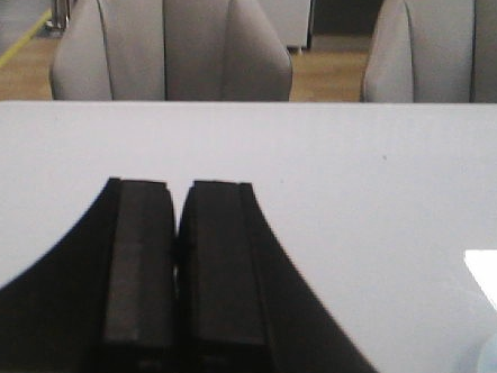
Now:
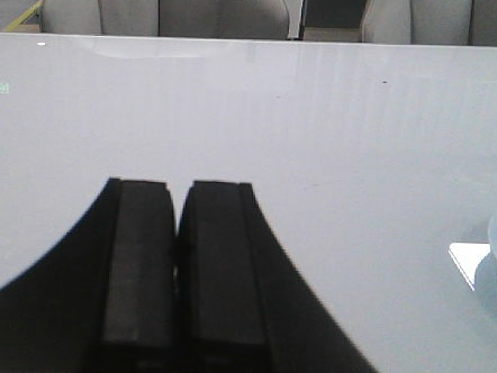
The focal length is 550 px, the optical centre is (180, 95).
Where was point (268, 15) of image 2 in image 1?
[271, 64]
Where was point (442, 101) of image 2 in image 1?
[439, 180]
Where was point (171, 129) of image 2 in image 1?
hidden
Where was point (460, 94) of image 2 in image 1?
[457, 170]
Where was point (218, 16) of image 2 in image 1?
[223, 64]
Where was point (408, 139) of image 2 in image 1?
[405, 233]
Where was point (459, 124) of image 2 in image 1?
[455, 211]
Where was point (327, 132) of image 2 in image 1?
[327, 225]
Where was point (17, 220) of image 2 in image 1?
hidden
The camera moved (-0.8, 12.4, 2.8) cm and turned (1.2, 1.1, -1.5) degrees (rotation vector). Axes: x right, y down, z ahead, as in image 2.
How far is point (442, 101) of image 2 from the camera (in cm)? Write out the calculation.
In image 1: (439, 180)
Lens distortion: small
Without the rotation = (439, 180) rotated by (-1.2, -1.1, 1.5) degrees = (425, 198)
Disparity in y = 198 - 101 = 97 px
Pixels from centre = 198 - 95 = 103 px
Depth = (focal length · move down - pixels from centre · move ahead) / disparity = (550 · 12.4 - 103 · 2.8) / 97 = (6820 - 288.4) / 97 = 6531.6 / 97 = 67.3 cm
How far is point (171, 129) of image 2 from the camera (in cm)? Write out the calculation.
In image 1: hidden, so can't triangulate
Depth ≈ 58.3 cm
